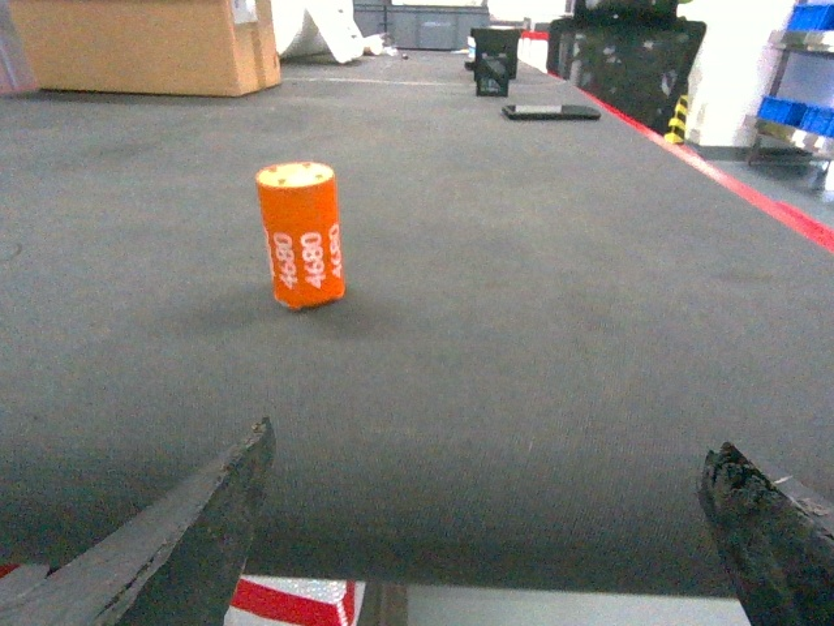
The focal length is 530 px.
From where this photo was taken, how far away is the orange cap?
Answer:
30.3 centimetres
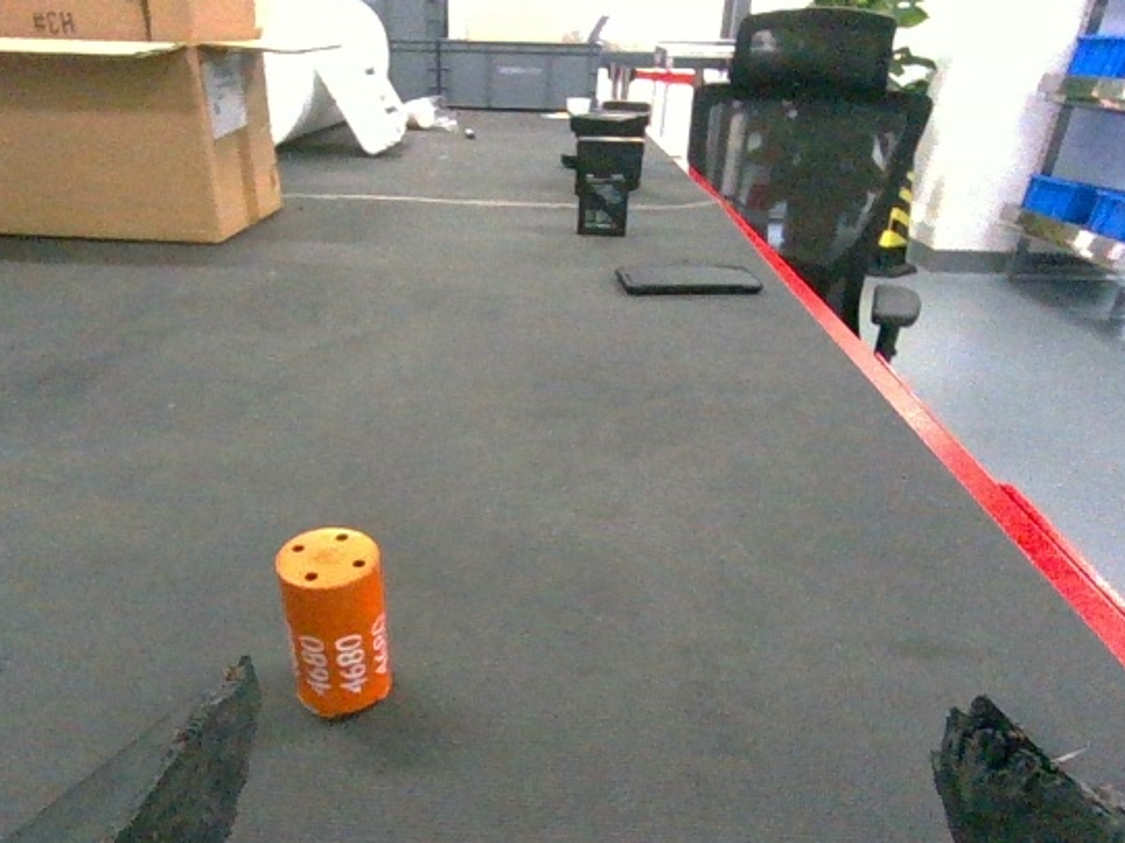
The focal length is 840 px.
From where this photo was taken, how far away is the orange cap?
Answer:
36.0 centimetres
